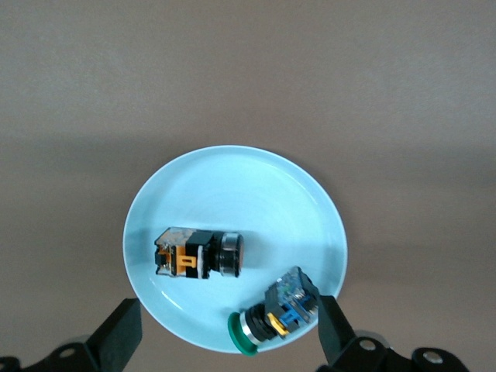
Q1. How far should the end effector advance along its axis to be level with the orange switch near [198, 253]? Round it. Use a full sentence.
A1. Only counting the approach direction, the orange switch near [198, 253] is forward of the fingertip plane by 0.06 metres.

Q2. How far does the TCP still need to travel forward to reach the level of the blue plate near [232, 182]? Round it. Use a full sentence.
A2. The remaining forward travel before the fingers are even with the blue plate near [232, 182] is 0.09 metres.

Q3. How far is the green-capped switch near [273, 313] from my fingertips? Round it. Use a full sentence.
A3. The gap from the gripper tips to the green-capped switch near [273, 313] is around 0.09 metres.

Q4. Sideways, where's the orange switch near [198, 253] compared to the fingertips? Round it. Use a full sentence.
A4. The off-center distance of the orange switch near [198, 253] from the gripper centerline is 0.03 metres left.

